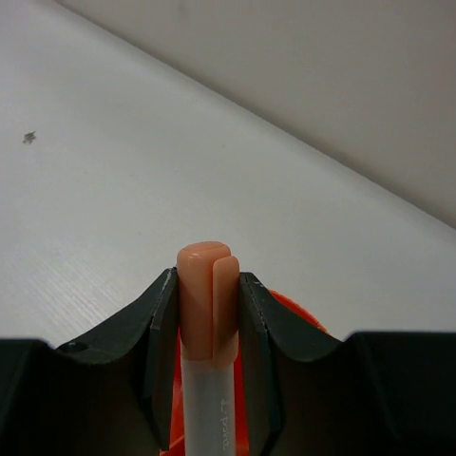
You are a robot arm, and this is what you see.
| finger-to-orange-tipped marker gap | 2 cm |
